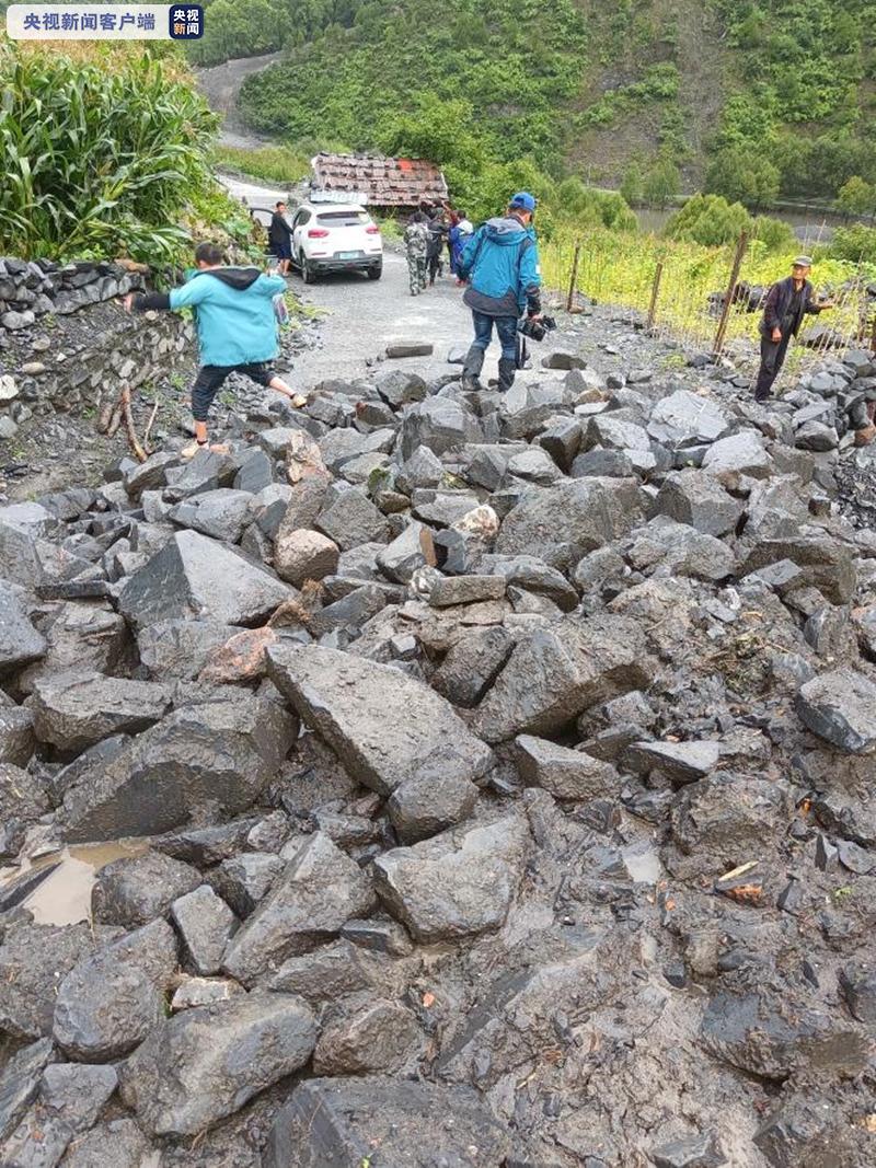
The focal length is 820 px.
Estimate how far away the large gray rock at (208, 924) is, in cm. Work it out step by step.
Edges: (188, 893), (217, 974)
Physical span ≈ 27.8 cm
Span in pixels = √((217 - 188)² + (974 - 893)²) = 86 px
Depth = focal length × physical span / span in pixels = 820 × 27.8 / 86 = 265.1 cm
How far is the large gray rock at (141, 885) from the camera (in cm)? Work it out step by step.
Edges: (92, 919), (200, 873)
Physical span ≈ 40.1 cm
Span in pixels = √((200 - 92)² + (919 - 873)²) = 117 px
Depth = focal length × physical span / span in pixels = 820 × 40.1 / 117 = 281.0 cm
